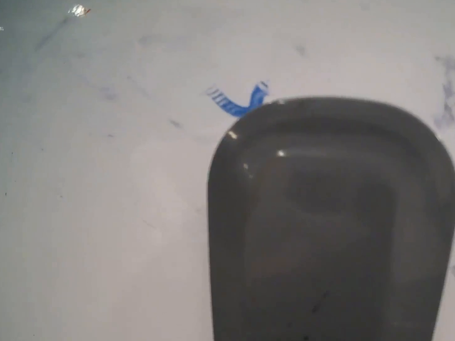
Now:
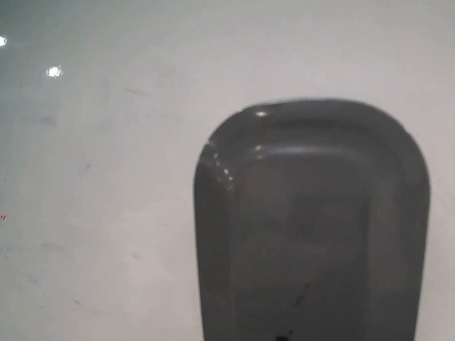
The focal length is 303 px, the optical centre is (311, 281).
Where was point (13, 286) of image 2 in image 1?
[70, 108]
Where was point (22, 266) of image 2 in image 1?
[96, 74]
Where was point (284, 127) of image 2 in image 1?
moved
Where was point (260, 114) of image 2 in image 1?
moved
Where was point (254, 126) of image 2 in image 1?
moved
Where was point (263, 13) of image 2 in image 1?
out of view
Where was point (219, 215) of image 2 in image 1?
moved
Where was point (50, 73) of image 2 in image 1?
out of view
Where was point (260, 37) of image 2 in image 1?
out of view
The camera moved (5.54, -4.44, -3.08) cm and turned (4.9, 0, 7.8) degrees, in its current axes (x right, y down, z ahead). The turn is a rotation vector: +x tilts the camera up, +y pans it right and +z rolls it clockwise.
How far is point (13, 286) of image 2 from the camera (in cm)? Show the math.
Match in image 1: (70, 108)
Lens distortion: too large to triangulate
Estimated depth ≈ 12.7 cm
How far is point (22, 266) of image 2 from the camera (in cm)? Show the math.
Match in image 1: (96, 74)
Lens distortion: too large to triangulate
Estimated depth ≈ 12.1 cm
